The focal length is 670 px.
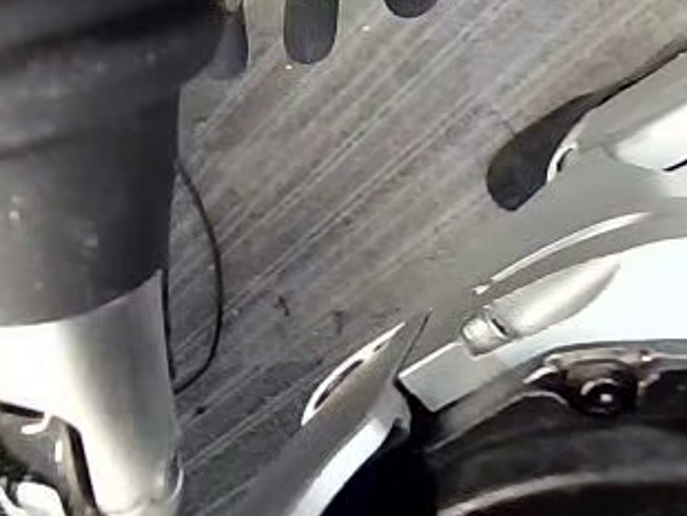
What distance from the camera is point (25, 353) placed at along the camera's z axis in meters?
0.058

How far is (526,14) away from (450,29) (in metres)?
0.057

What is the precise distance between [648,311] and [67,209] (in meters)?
0.095

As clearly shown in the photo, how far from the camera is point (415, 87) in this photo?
2.073ft

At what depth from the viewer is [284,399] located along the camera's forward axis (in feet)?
2.417

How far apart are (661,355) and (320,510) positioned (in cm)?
5.5

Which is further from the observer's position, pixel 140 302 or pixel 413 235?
pixel 413 235

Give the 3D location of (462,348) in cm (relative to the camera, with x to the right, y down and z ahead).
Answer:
(1.8, 1.4, 11.1)

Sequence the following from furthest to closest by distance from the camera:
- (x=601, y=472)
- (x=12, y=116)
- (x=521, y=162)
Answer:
1. (x=521, y=162)
2. (x=601, y=472)
3. (x=12, y=116)

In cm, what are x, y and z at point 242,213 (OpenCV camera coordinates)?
(-10.4, -4.7, 70.0)

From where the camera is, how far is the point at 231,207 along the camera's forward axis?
0.702 meters

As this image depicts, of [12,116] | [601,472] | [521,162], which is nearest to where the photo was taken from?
[12,116]

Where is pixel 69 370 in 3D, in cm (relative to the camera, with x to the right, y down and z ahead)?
(-2.6, 1.1, 6.1)

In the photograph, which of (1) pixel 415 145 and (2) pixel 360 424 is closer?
(2) pixel 360 424

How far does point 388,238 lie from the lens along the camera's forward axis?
672mm

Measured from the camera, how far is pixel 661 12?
0.583m

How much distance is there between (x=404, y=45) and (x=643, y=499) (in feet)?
1.882

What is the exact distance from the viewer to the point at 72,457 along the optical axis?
0.212ft

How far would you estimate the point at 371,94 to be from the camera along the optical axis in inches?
25.26

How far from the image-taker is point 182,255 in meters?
0.730

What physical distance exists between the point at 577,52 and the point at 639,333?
533 millimetres

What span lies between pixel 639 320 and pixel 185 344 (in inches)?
26.81

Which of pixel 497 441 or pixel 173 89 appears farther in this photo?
pixel 497 441
